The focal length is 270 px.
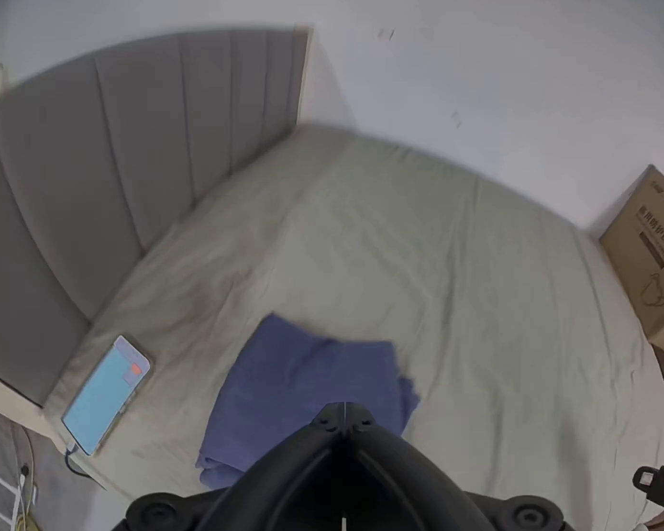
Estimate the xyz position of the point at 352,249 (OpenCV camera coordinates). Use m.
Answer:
(0.038, -0.029, 0.497)

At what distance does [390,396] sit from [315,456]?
276 mm

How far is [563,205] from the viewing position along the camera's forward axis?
0.887 m

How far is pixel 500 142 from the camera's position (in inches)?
33.16

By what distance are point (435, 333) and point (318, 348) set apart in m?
0.187

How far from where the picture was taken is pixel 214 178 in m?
0.561

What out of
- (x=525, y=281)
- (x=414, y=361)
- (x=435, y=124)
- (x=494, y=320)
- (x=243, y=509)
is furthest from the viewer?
(x=435, y=124)

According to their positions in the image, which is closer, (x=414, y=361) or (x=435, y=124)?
(x=414, y=361)

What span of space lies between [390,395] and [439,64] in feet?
3.315

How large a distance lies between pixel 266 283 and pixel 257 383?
6.40 inches

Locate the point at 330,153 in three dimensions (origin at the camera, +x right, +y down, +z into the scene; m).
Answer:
(-0.006, -0.341, 0.785)

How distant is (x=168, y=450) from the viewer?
0.231 metres

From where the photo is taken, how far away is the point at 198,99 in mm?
408

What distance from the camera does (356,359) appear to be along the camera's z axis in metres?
0.342

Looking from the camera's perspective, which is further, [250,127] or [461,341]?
[250,127]

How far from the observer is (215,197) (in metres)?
0.556

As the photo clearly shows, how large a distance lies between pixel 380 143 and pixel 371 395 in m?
0.876

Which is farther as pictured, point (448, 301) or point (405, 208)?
point (405, 208)

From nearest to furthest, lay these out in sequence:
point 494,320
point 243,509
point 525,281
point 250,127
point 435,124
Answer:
1. point 243,509
2. point 494,320
3. point 525,281
4. point 250,127
5. point 435,124

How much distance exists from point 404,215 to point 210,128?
1.526 feet

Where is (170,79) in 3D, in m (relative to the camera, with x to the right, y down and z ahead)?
(-0.259, -0.301, 0.322)

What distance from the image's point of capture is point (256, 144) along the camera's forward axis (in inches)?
27.23

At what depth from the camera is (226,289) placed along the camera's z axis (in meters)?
0.396
